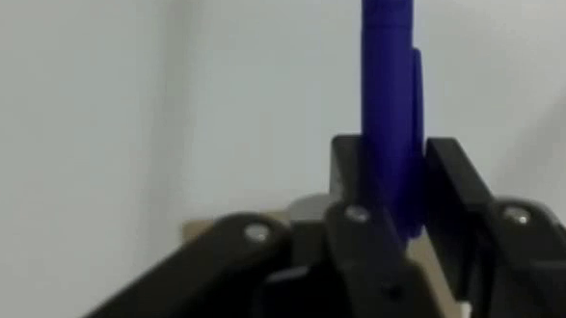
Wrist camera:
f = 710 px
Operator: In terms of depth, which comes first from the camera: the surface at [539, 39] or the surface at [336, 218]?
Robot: The surface at [336, 218]
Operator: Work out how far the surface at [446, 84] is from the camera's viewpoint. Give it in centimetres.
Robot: 26.6 cm
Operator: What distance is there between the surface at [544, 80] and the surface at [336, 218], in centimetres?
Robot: 17.7 cm
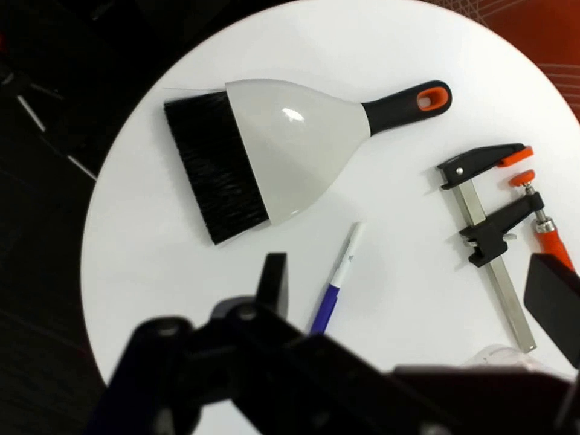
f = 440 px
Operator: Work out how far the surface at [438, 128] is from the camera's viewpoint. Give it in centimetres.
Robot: 48.0 cm
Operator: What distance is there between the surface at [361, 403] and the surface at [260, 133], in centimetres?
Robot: 37.2 cm
